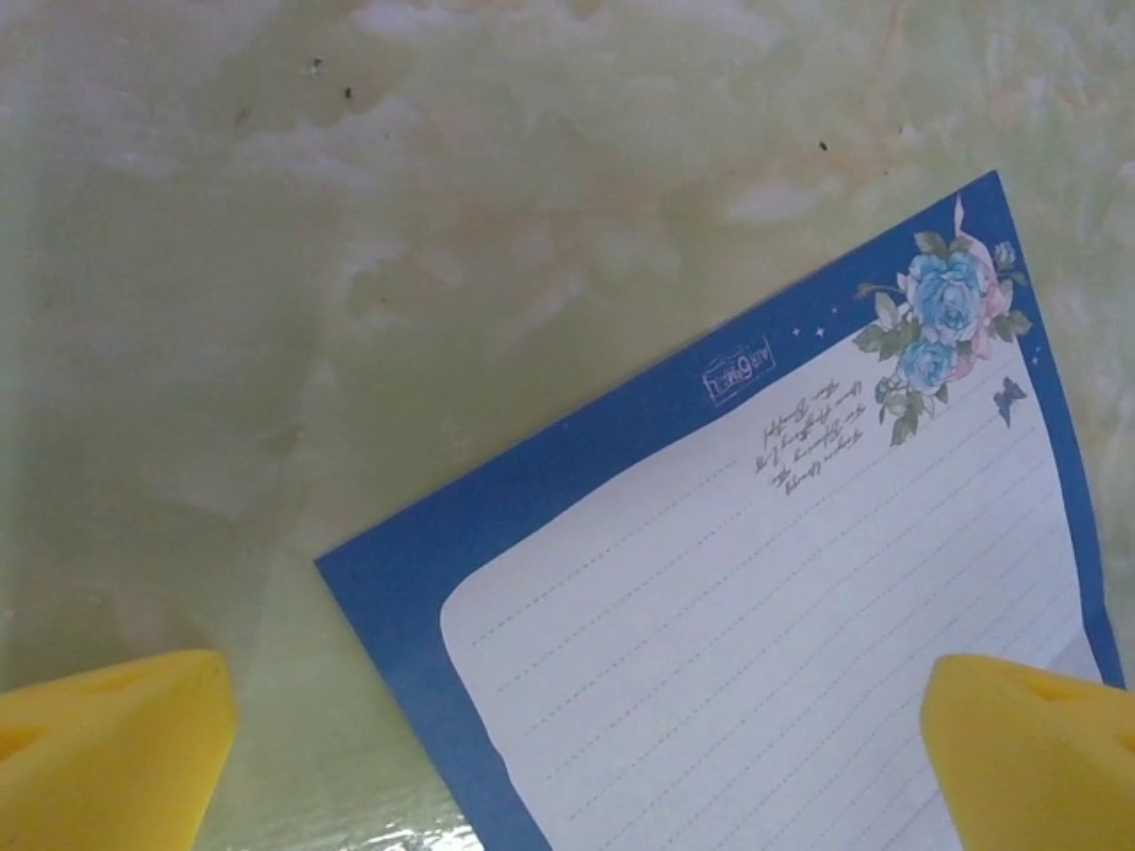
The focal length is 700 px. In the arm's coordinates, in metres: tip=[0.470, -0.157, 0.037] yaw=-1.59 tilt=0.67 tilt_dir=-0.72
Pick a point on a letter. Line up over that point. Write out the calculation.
Letter: pixel (763, 601)
Where the gripper would land: (517, 604)
Error right in the picture ≈ 0.053 m
Error up in the picture ≈ -0.005 m
Picture right, in the arm's axes = (cos(yaw), sin(yaw)) = (cos(-1.59), sin(-1.59)) = (-0.019, -1.000)
Picture up, in the arm's axes = (-sin(yaw), cos(yaw)) = (1.000, -0.019)
Move = error right × picture right + error up × picture up = 0.053 × (-0.019, -1.000) + (-0.005) × (1.000, -0.019) = (-0.006, -0.053) m
Goal = tip + move = (0.470, -0.157) + (-0.006, -0.053) = (0.464, -0.210) m
Length of the move = √((-0.006)² + (-0.053)²) = 0.053 m
Lined up already (within 0.02 m)? 0.053 ≥ 0.02, so no
